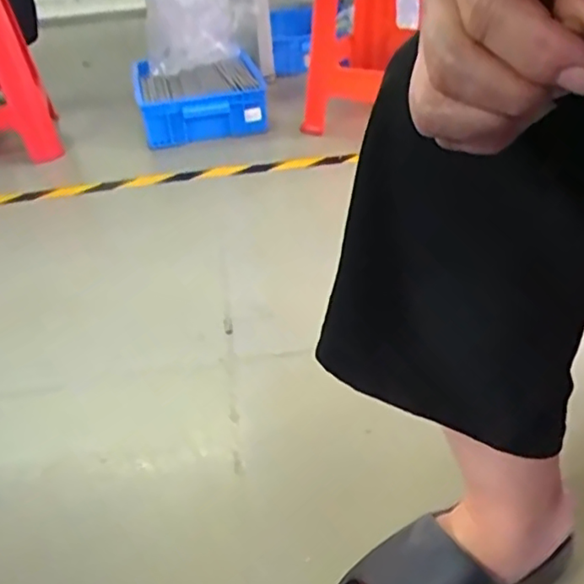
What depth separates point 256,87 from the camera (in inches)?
55.35

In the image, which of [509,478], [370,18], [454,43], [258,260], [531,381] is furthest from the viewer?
[370,18]

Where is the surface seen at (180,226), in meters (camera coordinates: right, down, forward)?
(-0.275, -0.161, 1.528)

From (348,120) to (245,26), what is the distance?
36.5 cm

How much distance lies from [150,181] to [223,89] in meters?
0.266

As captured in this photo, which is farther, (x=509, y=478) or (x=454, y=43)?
(x=509, y=478)

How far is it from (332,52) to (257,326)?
77.0 cm

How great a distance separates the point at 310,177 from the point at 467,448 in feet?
3.010

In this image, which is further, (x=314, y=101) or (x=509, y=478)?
(x=314, y=101)

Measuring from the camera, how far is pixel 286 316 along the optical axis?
0.924m

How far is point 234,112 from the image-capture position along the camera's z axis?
4.491ft

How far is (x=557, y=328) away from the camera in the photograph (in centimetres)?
38.7

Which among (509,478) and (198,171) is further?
(198,171)

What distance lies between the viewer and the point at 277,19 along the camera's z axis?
1.714 meters

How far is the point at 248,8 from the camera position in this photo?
1550mm

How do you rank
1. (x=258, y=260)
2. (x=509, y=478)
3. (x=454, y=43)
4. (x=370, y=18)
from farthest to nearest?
(x=370, y=18) → (x=258, y=260) → (x=509, y=478) → (x=454, y=43)

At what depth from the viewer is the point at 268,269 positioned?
1.040 meters

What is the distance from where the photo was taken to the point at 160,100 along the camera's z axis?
1.346 m

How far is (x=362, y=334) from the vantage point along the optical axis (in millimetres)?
403

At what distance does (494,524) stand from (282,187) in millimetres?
938

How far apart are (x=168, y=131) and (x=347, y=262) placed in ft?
3.509

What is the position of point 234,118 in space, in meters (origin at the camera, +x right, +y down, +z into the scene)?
(-0.128, -0.384, 1.378)

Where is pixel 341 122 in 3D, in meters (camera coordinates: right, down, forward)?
(0.114, -0.391, 1.435)
